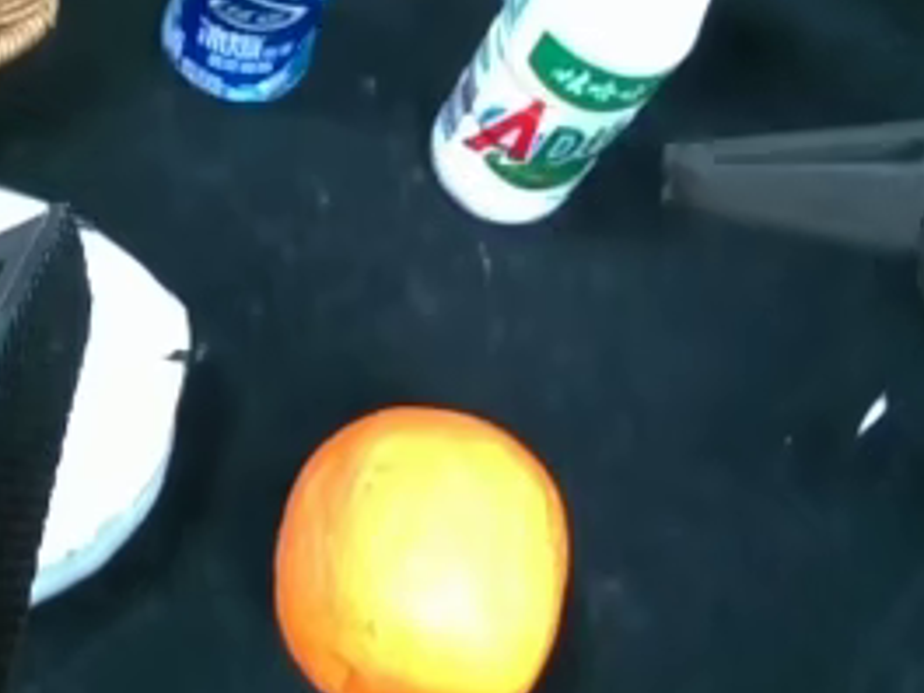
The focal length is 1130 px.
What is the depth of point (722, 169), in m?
0.248
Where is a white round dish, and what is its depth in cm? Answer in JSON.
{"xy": [117, 400], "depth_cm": 27.7}
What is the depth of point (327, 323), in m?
0.343
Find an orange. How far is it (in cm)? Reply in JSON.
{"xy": [425, 565], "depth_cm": 24.9}
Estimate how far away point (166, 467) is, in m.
0.306
